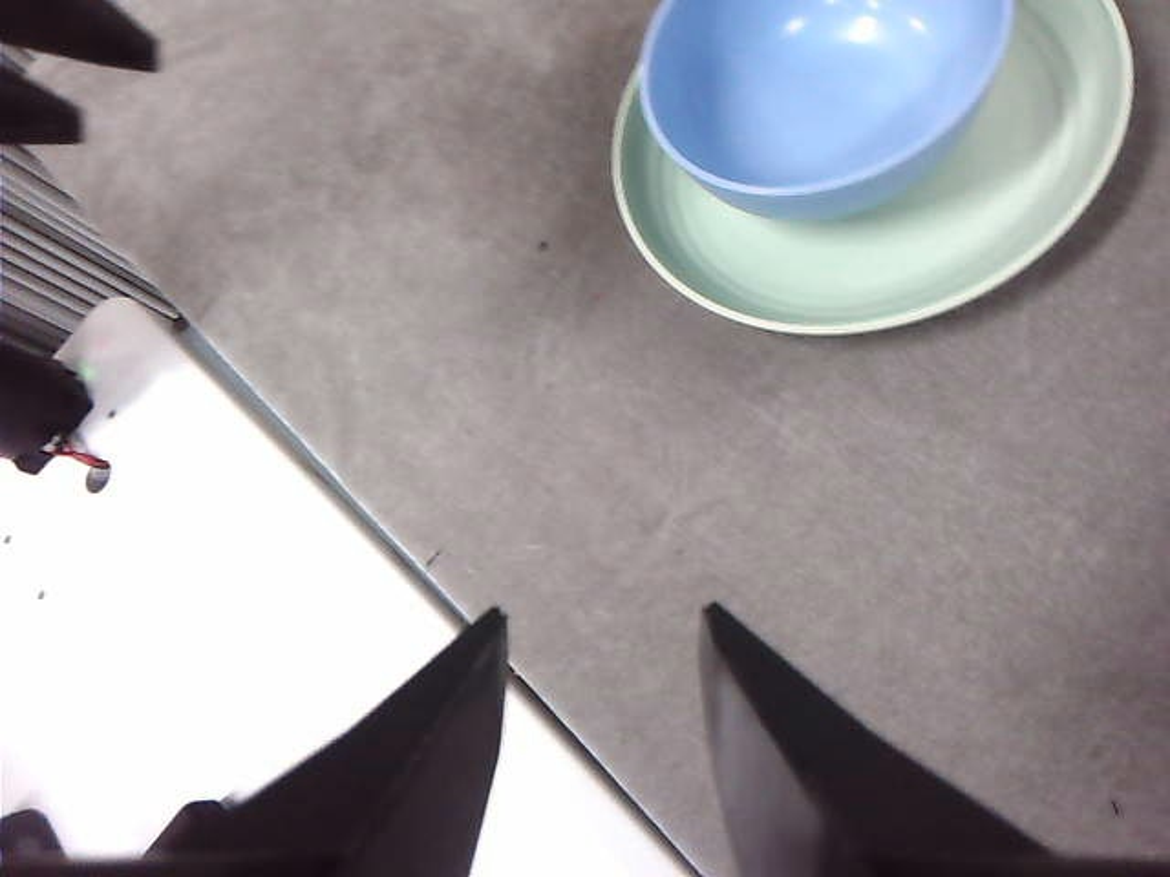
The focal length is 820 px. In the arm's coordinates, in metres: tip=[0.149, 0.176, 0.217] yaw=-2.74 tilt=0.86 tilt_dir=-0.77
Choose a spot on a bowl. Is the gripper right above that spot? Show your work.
Bowl: at (823, 90)
Spot straight below the gripper: (824, 722)
Error right in the image ~ 0.027 m
Error up in the image ~ 0.257 m
Image right, in the arm's axes = (cos(yaw), sin(yaw)) = (cos(-2.74), sin(-2.74)) = (-0.920, -0.391)
Image up, in the arm's axes = (-sin(yaw), cos(yaw)) = (0.391, -0.920)
Move = error right * image right + error up * image up = 0.027 * (-0.920, -0.391) + 0.257 * (0.391, -0.920) = (0.076, -0.247) m
New position = tip + move = (0.149, 0.176) + (0.076, -0.247) = (0.225, -0.071) m
Distance to move = sqrt(0.076**2 + (-0.247)**2) = 0.258 m
Lined up (within 0.02 m)? 0.258 >= 0.02, so no
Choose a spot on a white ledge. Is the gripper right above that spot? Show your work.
White ledge: at (222, 603)
Spot straight below the gripper: (824, 722)
Error right in the image ~ -0.273 m
Error up in the image ~ 0.056 m
Image right, in the arm's axes = (cos(yaw), sin(yaw)) = (cos(-2.74), sin(-2.74)) = (-0.920, -0.391)
Image up, in the arm's axes = (-sin(yaw), cos(yaw)) = (0.391, -0.920)
Move = error right * image right + error up * image up = -0.273 * (-0.920, -0.391) + 0.056 * (0.391, -0.920) = (0.273, 0.055) m
New position = tip + move = (0.149, 0.176) + (0.273, 0.055) = (0.422, 0.231) m
Distance to move = sqrt(0.273**2 + 0.055**2) = 0.278 m
Lined up (within 0.02 m)? 0.278 >= 0.02, so no
